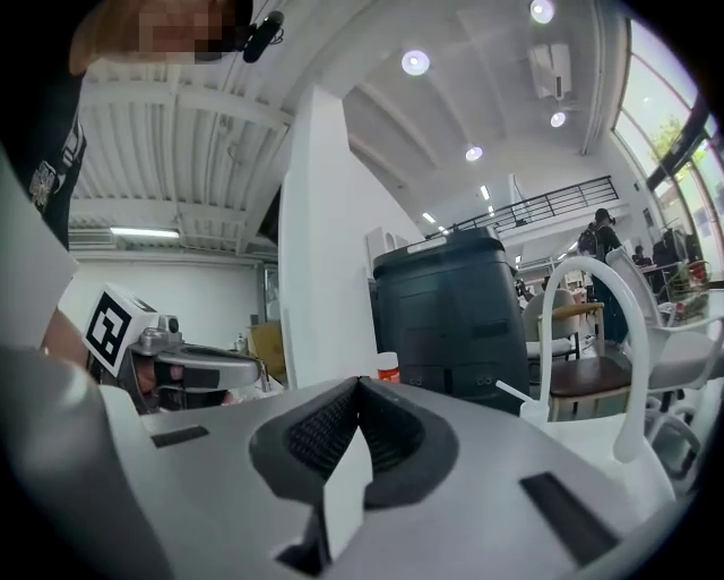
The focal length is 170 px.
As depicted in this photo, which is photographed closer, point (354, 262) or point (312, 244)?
point (312, 244)

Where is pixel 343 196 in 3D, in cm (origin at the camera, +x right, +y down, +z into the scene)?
(-7.6, -38.8, 64.6)

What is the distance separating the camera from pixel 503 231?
435.4cm

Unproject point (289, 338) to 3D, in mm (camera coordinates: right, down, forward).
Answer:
(-591, 381, 1297)

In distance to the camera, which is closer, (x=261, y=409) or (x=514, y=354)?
(x=261, y=409)

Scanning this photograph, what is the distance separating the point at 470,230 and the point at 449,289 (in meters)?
0.197

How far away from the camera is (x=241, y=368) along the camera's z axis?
0.129m

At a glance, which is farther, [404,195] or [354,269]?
[404,195]

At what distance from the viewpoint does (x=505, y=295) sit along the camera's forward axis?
17.56 inches

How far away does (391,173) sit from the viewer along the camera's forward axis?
4.402 metres

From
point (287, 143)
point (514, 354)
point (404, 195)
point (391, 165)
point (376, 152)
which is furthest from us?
point (404, 195)

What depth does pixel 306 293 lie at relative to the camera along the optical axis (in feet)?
1.656

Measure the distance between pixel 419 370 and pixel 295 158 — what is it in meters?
1.046

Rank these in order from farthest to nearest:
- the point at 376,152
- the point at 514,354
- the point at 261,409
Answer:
the point at 376,152, the point at 514,354, the point at 261,409

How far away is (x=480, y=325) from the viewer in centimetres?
46.5

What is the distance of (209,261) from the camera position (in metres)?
2.672

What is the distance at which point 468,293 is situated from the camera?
49.3 centimetres

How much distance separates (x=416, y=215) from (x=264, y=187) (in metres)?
5.239

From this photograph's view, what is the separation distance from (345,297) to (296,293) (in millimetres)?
164

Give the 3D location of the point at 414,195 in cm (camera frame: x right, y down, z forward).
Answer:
(174.2, -317.1, 509.8)

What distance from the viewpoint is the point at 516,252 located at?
440.5 centimetres

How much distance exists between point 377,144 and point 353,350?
15.841 ft

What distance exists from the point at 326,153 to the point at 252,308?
11.696 feet
